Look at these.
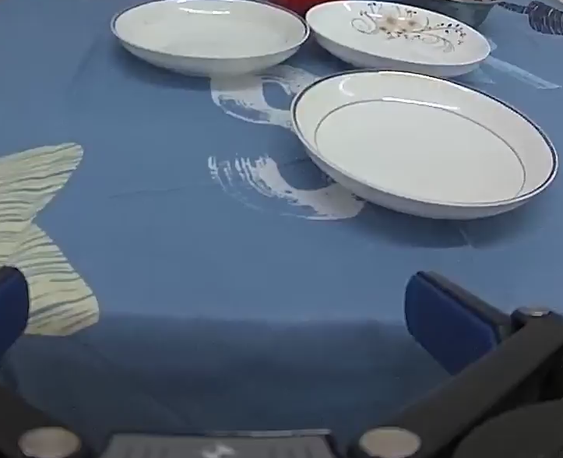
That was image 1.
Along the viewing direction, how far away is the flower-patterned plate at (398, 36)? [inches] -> about 23.2 inches
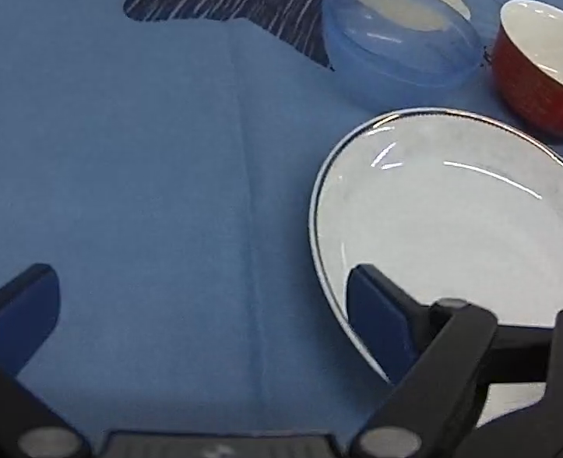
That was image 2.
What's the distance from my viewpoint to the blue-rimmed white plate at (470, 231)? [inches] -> about 11.1 inches
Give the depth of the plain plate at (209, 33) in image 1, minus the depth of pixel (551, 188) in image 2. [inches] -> 9.3 inches
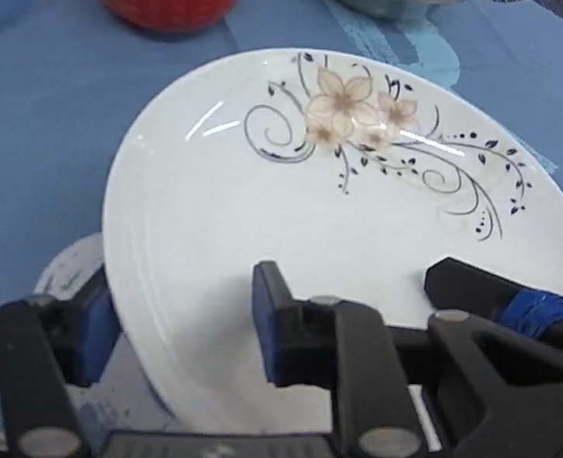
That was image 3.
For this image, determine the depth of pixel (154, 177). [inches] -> about 6.5 inches
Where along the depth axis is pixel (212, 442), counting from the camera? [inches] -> about 2.5 inches
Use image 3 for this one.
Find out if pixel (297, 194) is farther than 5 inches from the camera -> yes
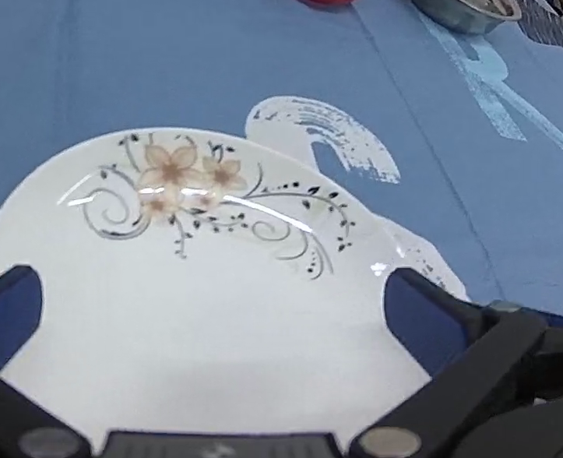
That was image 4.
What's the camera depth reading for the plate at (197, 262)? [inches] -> about 9.8 inches
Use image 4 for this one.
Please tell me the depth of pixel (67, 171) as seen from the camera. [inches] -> about 8.8 inches
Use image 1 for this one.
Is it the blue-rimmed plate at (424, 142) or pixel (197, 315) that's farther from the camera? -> the blue-rimmed plate at (424, 142)
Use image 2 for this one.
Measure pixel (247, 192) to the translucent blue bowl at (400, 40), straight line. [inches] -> about 7.5 inches
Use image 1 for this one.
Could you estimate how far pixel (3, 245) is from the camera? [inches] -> about 11.0 inches
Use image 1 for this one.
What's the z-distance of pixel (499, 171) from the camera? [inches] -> about 14.7 inches
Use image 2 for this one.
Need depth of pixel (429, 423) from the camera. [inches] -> about 2.8 inches
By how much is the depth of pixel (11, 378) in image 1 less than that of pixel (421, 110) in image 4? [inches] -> 7.1 inches
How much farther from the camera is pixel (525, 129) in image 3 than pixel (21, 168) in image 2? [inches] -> 6.0 inches
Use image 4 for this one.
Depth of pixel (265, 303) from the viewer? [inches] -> about 9.9 inches
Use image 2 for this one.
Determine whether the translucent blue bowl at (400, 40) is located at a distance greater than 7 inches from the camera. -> yes
